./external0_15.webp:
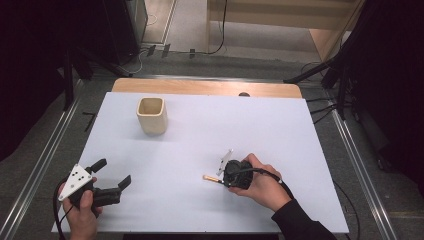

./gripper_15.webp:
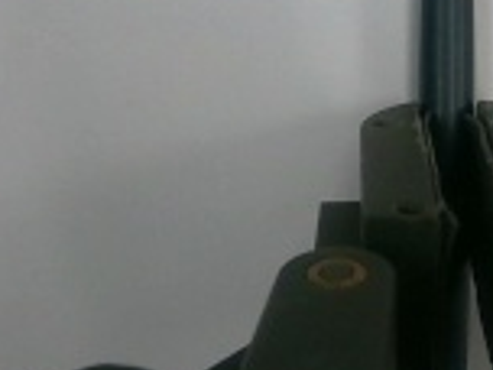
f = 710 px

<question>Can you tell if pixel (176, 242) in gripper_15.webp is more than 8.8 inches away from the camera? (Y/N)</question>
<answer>N</answer>
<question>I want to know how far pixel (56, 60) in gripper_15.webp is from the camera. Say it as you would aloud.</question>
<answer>five inches</answer>
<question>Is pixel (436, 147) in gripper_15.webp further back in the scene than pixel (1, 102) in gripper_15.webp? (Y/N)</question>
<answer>N</answer>
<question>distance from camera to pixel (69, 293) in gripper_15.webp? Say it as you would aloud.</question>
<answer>five inches</answer>
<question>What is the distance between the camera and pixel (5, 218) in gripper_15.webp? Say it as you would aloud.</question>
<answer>five inches</answer>
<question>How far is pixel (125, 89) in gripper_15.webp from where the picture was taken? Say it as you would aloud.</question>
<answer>four inches</answer>
